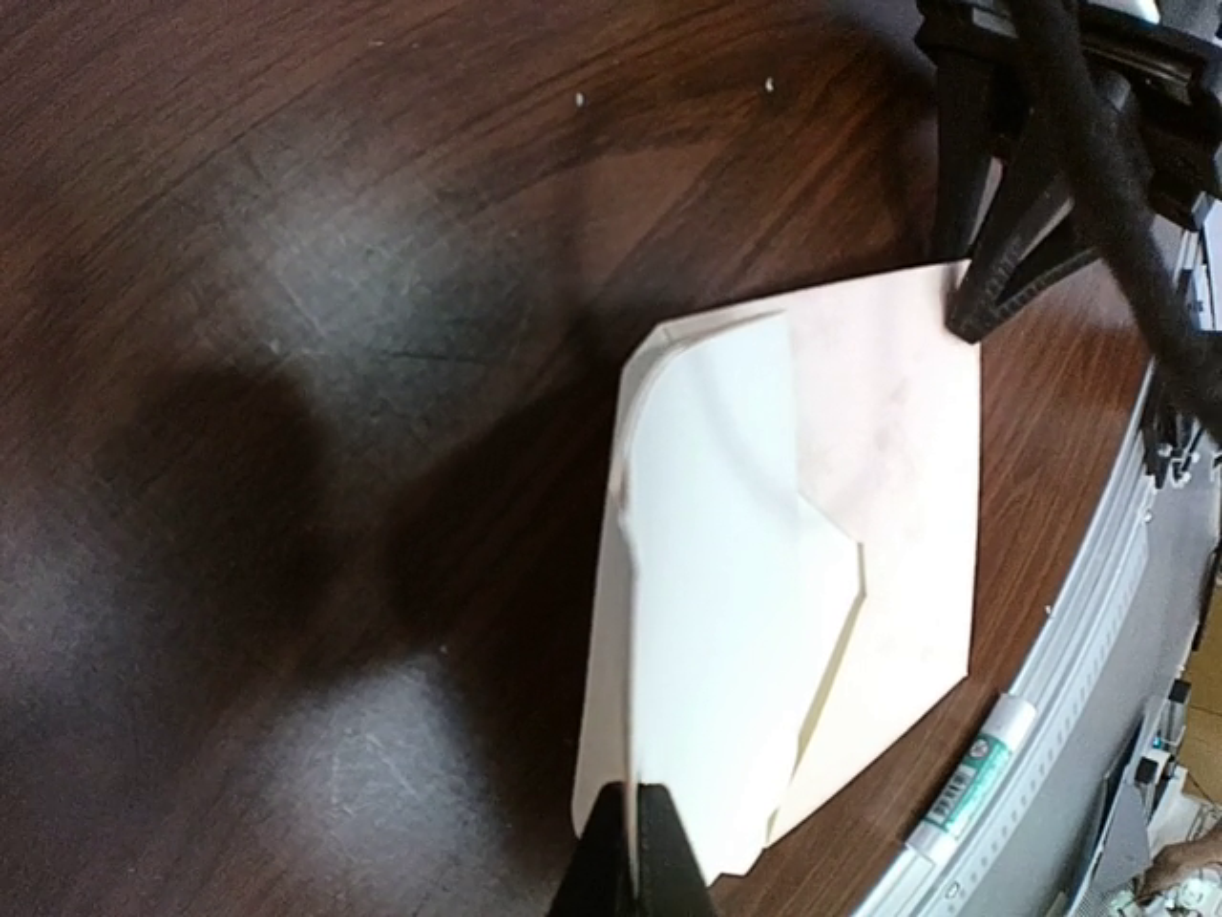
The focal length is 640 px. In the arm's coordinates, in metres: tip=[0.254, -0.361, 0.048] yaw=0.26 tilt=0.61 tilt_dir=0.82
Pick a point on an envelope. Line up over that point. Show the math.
Envelope: at (787, 554)
Where the gripper would land: (531, 706)
Gap right in the image ≈ 0.061 m
Gap up in the image ≈ 0.028 m
Image right, in the arm's axes = (cos(yaw), sin(yaw)) = (cos(0.26), sin(0.26)) = (0.966, 0.257)
Image up, in the arm's axes = (-sin(yaw), cos(yaw)) = (-0.257, 0.966)
Move = gap right * image right + gap up * image up = 0.061 * (0.966, 0.257) + 0.028 * (-0.257, 0.966) = (0.052, 0.043) m
Target = tip + move = (0.254, -0.361) + (0.052, 0.043) = (0.306, -0.318) m
Length of the move = sqrt(0.052^2 + 0.043^2) = 0.067 m
Lined up before the move (within 0.02 m)? 0.067 >= 0.02, so no
